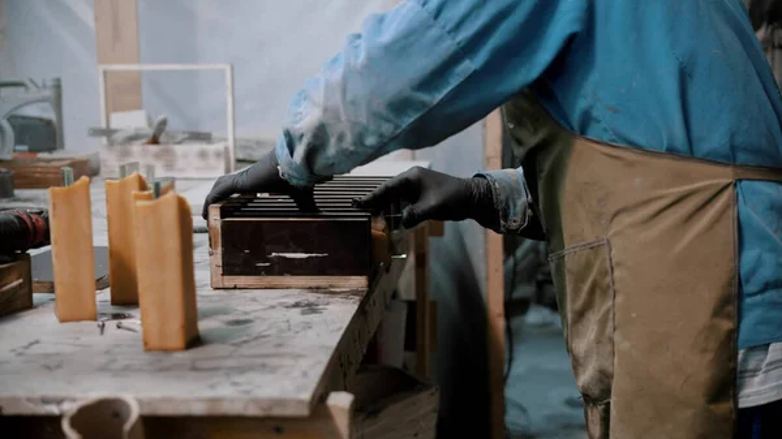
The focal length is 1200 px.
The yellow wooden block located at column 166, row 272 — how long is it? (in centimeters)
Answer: 16.6 centimeters
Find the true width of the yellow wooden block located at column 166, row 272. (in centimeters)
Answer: 5.9 centimeters
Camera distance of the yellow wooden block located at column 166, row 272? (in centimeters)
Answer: 129.7 centimeters
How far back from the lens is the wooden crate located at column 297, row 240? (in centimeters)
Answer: 151.0 centimeters
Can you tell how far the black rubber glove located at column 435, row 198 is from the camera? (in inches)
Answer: 67.8 inches
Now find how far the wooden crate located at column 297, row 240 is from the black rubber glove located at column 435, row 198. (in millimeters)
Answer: 284 millimeters
